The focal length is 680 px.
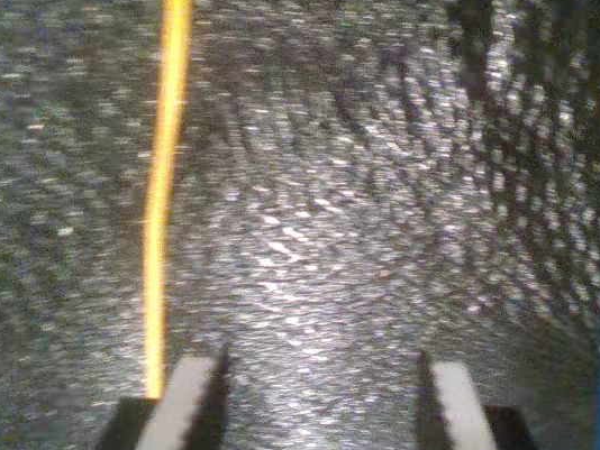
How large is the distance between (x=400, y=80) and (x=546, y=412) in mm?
178

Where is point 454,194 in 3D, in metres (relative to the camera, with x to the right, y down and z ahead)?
(0.063, -0.012, 0.276)

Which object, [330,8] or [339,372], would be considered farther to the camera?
[339,372]

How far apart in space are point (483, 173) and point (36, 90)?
171 mm

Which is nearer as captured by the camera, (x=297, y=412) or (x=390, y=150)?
(x=390, y=150)

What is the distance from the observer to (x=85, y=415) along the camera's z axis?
0.307 m

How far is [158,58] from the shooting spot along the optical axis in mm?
246

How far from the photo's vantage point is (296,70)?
0.251 m

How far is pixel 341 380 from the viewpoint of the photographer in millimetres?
309

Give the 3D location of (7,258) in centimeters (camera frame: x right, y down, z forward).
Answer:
(-11.5, 1.3, 27.5)

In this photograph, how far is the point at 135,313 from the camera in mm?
289

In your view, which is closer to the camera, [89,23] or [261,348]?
[89,23]

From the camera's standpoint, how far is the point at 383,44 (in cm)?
24.8

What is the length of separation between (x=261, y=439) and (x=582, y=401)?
0.501 feet

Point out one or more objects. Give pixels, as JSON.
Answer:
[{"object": "cable", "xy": [163, 181]}]

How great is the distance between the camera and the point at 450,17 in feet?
0.807

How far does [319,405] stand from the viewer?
0.313 metres

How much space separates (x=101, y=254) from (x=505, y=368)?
185 millimetres
